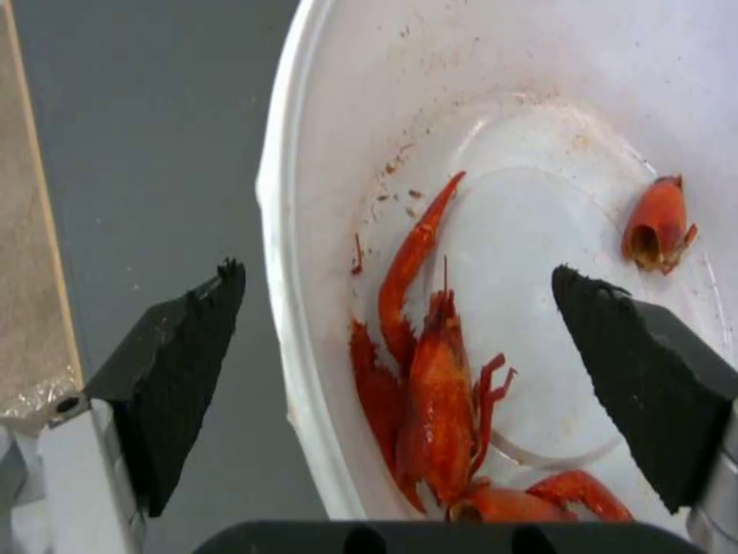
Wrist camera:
How much more depth does pixel (503, 223) have than pixel (659, 389)? Report lengths in millimetres. Just the number. 114
Distance of pixel (46, 172) relative to pixel (482, 334)? Report lengths in millimetres. Just the number. 221
which one closer to camera, pixel (602, 363) or pixel (417, 288)? pixel (602, 363)
What depth does the camera see pixel (482, 334) at? Report lengths in millimetres. Just the number. 180
Straight-line distance, pixel (417, 288) to pixel (162, 36)? Report lengths in millimetres. Just the number. 175
Pixel (46, 172) — depth? Report lengths in millimetres. Just the number. 181
the depth at pixel (162, 36)? Report lengths in millimetres. Just the number. 206
